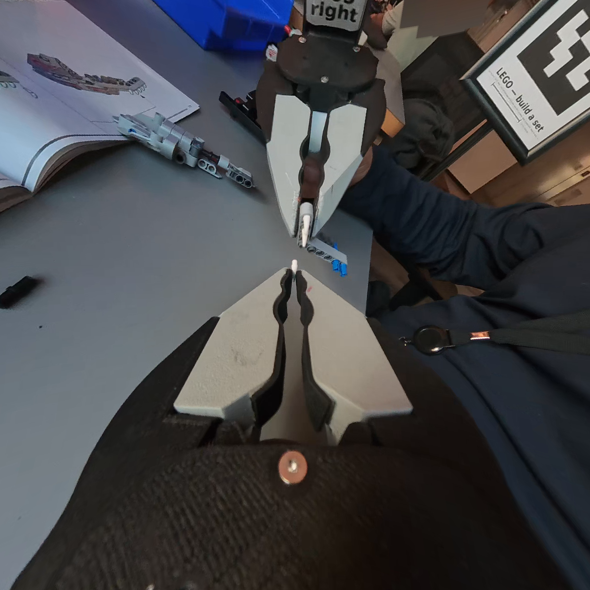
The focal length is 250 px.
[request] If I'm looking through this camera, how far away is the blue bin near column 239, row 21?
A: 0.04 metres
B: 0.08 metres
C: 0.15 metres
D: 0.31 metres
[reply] D
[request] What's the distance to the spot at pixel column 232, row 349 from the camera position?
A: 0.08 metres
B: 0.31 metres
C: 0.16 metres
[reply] A
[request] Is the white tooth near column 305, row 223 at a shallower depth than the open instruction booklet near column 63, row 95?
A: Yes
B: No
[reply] A
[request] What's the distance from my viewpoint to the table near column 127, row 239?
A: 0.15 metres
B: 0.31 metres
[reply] A
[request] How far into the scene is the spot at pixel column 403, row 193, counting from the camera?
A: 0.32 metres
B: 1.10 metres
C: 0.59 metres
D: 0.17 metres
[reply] A
